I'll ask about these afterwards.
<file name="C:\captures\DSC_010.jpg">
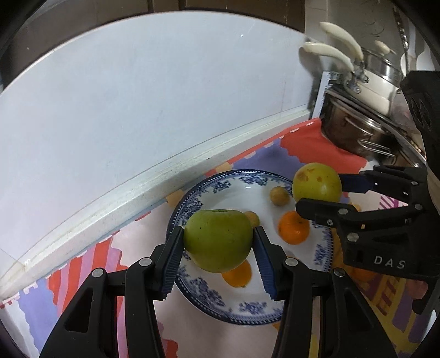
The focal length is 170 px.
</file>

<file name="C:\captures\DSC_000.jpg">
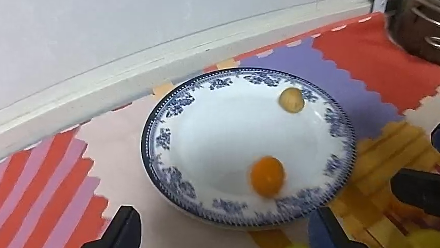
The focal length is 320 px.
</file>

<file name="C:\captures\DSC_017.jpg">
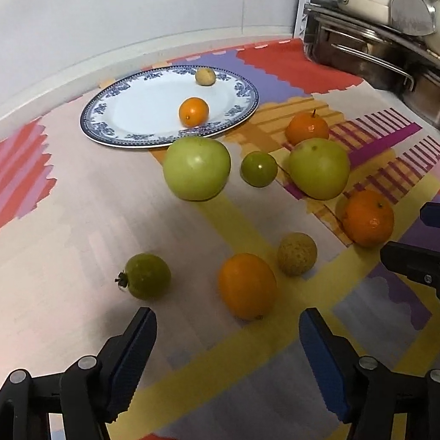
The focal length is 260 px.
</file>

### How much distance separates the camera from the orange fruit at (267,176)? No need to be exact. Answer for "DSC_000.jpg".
27 cm

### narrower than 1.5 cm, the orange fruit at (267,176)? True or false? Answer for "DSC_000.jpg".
false

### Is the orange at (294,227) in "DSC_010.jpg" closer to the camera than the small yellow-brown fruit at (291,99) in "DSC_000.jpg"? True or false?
true

